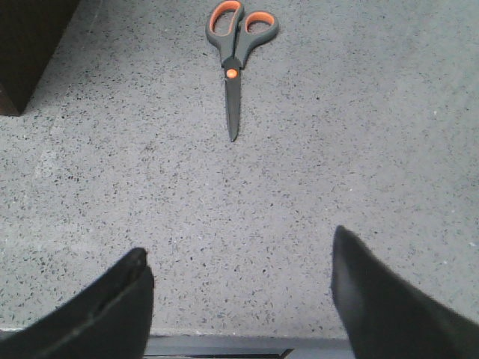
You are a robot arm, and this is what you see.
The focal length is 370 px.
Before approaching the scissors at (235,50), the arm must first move 7 mm left and 53 mm up.
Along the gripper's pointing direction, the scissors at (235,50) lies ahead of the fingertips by 307 mm.
